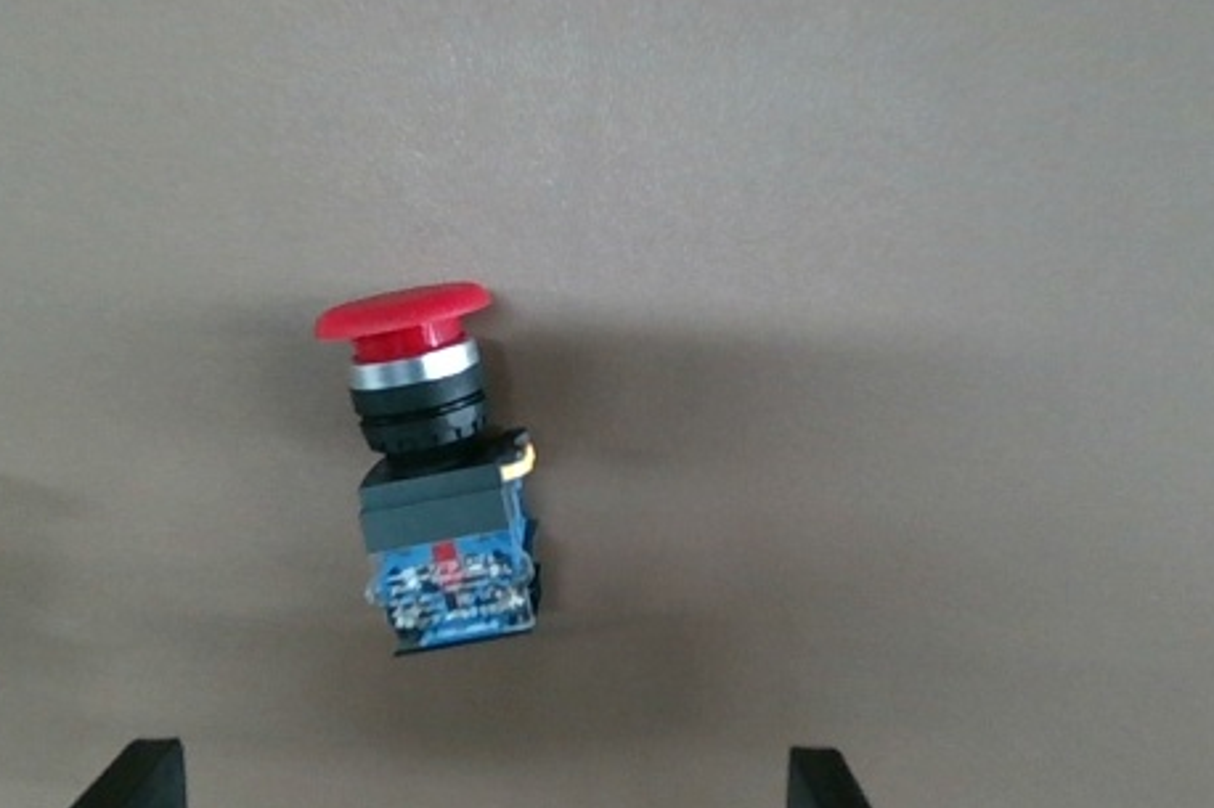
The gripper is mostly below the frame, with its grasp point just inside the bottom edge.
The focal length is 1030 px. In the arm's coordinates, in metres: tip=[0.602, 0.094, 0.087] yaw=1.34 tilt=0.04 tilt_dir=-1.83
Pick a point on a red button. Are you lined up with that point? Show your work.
Red button: pixel (428, 459)
Going straight down, the gripper lands at: (523, 633)
Offset right in the picture ≈ -0.020 m
Offset up in the picture ≈ 0.038 m
Picture right, in the arm's axes = (cos(yaw), sin(yaw)) = (cos(1.34), sin(1.34)) = (0.229, 0.973)
Picture up, in the arm's axes = (-sin(yaw), cos(yaw)) = (-0.973, 0.229)
Move = offset right × picture right + offset up × picture up = -0.020 × (0.229, 0.973) + 0.038 × (-0.973, 0.229) = (-0.042, -0.011) m
Target = tip + move = (0.602, 0.094) + (-0.042, -0.011) = (0.560, 0.083) m
Length of the move = √((-0.042)² + (-0.011)²) = 0.043 m
Lined up (within 0.02 m)? 0.043 ≥ 0.02, so no
